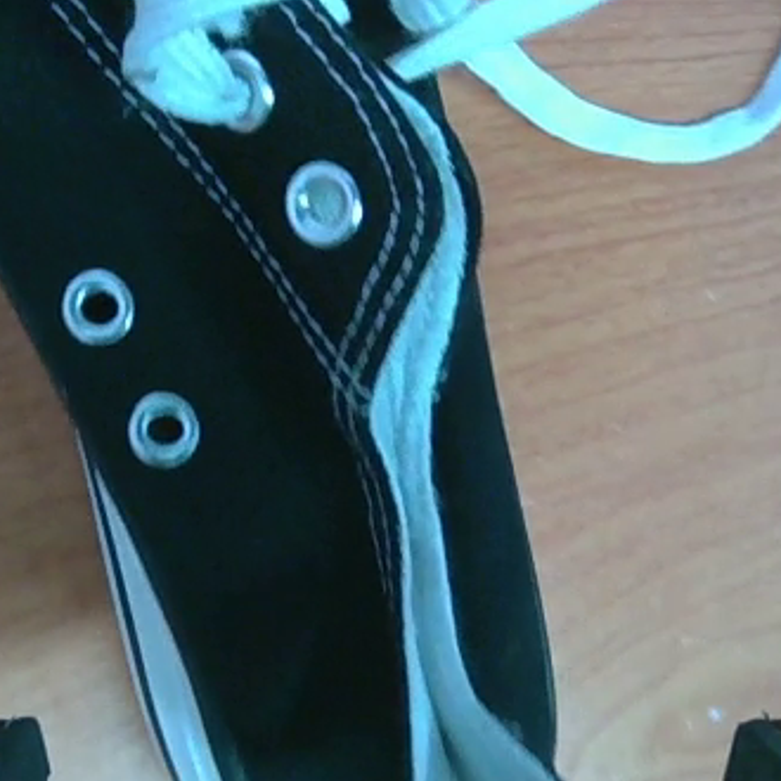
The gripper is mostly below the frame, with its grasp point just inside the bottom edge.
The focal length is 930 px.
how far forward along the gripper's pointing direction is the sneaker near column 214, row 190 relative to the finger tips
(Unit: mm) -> 48 millimeters.
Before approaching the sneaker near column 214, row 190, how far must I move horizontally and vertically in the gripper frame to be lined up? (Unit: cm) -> Left 2.2 centimeters; up 5.1 centimeters.
